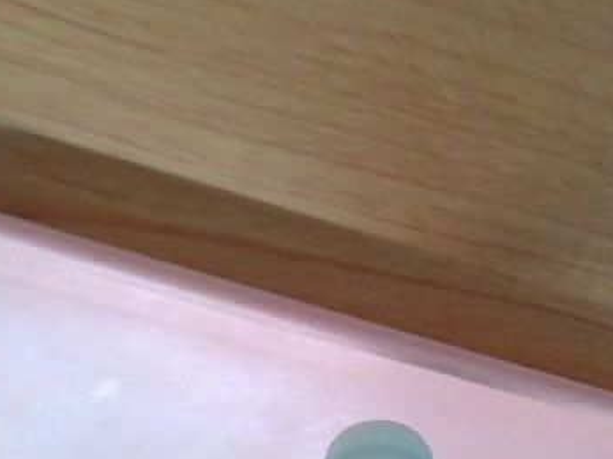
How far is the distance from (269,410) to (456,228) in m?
0.048

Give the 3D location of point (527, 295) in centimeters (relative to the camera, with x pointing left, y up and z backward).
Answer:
(-3.8, -1.1, -11.6)

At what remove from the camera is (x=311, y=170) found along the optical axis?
0.375ft

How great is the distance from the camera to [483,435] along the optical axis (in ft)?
0.401

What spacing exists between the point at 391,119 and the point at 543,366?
0.170 ft

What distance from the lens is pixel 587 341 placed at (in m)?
0.117

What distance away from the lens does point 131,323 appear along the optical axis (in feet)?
0.406

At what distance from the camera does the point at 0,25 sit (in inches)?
4.48

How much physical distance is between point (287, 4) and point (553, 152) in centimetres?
4.7

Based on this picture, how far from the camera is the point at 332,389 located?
123 millimetres

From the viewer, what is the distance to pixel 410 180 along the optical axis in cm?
11.3

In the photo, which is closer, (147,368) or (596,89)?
(596,89)

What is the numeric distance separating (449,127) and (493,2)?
0.064 feet

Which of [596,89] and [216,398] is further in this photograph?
[216,398]

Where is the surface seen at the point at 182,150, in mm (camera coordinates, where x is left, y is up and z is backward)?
(20, 13, -116)

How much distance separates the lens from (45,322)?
0.126 meters

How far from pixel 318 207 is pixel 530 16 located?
44mm

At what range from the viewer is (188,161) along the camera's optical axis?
0.382ft

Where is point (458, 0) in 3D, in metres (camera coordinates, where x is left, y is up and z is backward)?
(-0.023, 0.034, -0.103)

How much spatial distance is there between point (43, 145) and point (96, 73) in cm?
1.6
